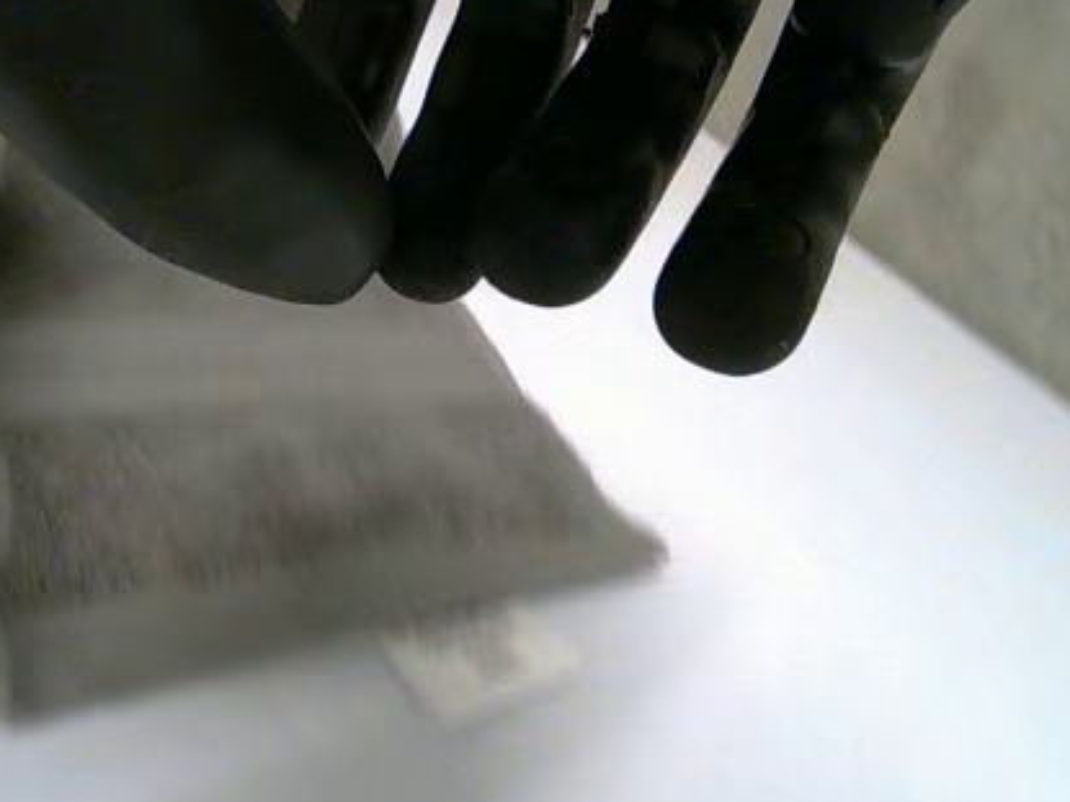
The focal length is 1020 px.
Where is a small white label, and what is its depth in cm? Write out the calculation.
Pixel: (486, 658)
Opposite edges: (467, 613), (499, 710)
Span in the image = √((499 − 467)² + (710 − 613)²) = 102 px
Real span ≈ 2.3 cm
Depth = focal length × real span ÷ span in the image = 1020 × 2.3 ÷ 102 = 23.0 cm
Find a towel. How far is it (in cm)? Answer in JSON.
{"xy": [158, 504], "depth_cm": 22.3}
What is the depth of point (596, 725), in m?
0.23
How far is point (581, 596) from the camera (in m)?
0.26
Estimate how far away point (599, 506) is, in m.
0.29
